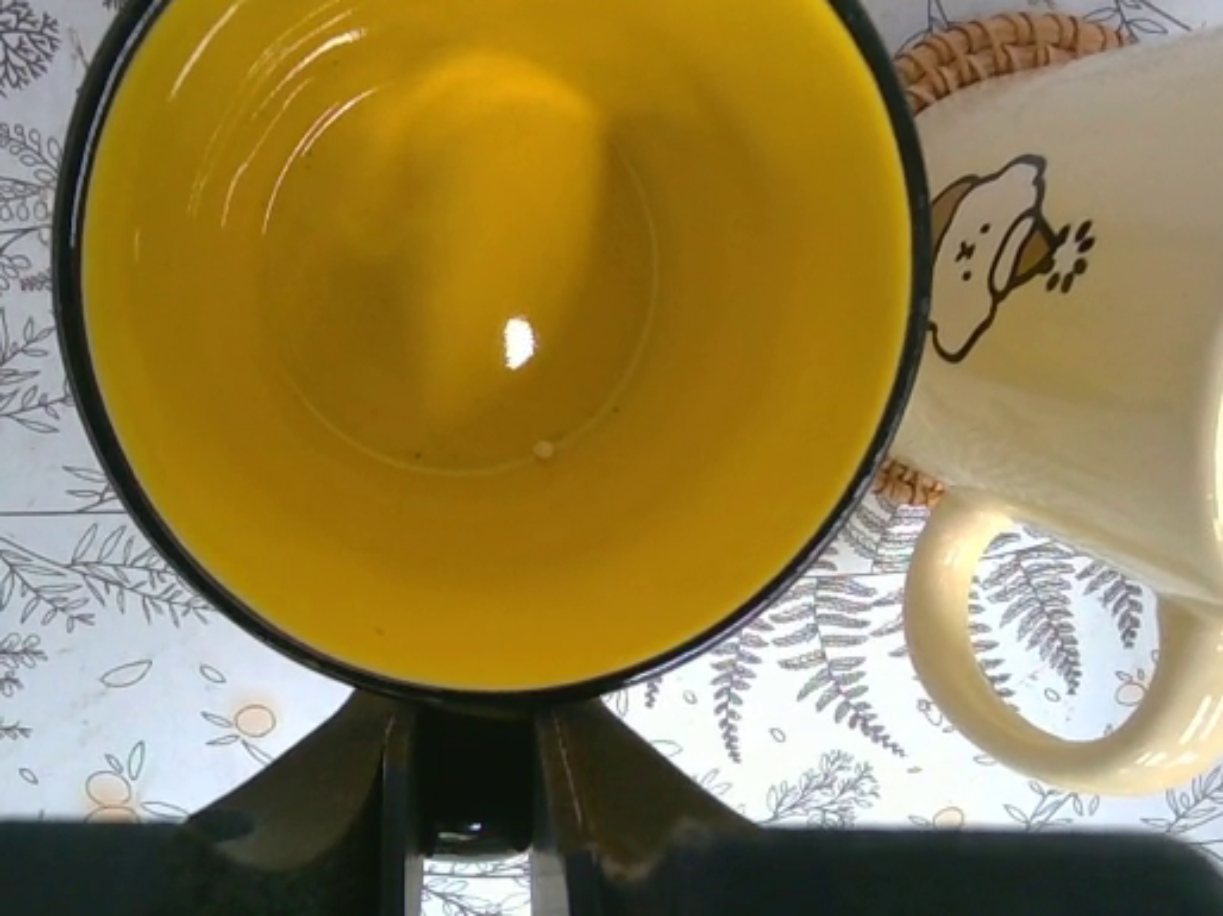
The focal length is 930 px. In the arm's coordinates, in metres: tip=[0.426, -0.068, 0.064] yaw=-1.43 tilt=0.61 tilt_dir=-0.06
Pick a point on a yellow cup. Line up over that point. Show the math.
Yellow cup: pixel (491, 279)
Spot straight below the gripper: (477, 647)
Error right in the picture: about 0.005 m
Error up in the picture: about 0.057 m
Picture right, in the arm's axes = (cos(yaw), sin(yaw)) = (cos(-1.43), sin(-1.43)) = (0.140, -0.990)
Picture up, in the arm's axes = (-sin(yaw), cos(yaw)) = (0.990, 0.140)
Move = error right * picture right + error up * picture up = 0.005 * (0.140, -0.990) + 0.057 * (0.990, 0.140) = (0.057, 0.003) m
Target = tip + move = (0.426, -0.068) + (0.057, 0.003) = (0.483, -0.065) m
Length of the move = sqrt(0.057^2 + 0.003^2) = 0.057 m
Lined up already (within 0.02 m)? 0.057 >= 0.02, so no
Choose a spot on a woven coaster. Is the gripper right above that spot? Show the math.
Woven coaster: pixel (974, 53)
Spot straight below the gripper: (477, 647)
Error right in the picture: about 0.101 m
Error up in the picture: about 0.099 m
Picture right, in the arm's axes = (cos(yaw), sin(yaw)) = (cos(-1.43), sin(-1.43)) = (0.140, -0.990)
Picture up, in the arm's axes = (-sin(yaw), cos(yaw)) = (0.990, 0.140)
Move = error right * picture right + error up * picture up = 0.101 * (0.140, -0.990) + 0.099 * (0.990, 0.140) = (0.112, -0.086) m
Target = tip + move = (0.426, -0.068) + (0.112, -0.086) = (0.538, -0.154) m
Length of the move = sqrt(0.112^2 + (-0.086)^2) = 0.141 m
Lined up (within 0.02 m)? 0.141 >= 0.02, so no
